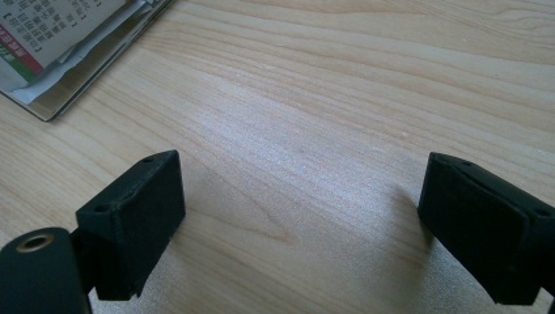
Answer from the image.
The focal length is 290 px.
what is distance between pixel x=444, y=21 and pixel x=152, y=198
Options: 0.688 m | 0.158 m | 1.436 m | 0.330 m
0.158 m
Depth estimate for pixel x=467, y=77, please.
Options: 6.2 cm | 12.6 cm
12.6 cm
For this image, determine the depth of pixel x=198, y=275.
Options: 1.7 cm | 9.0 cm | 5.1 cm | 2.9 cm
9.0 cm
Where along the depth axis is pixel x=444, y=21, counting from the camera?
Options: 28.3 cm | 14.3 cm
14.3 cm
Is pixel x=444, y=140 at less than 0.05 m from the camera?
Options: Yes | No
No
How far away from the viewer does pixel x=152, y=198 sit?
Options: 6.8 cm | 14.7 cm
6.8 cm
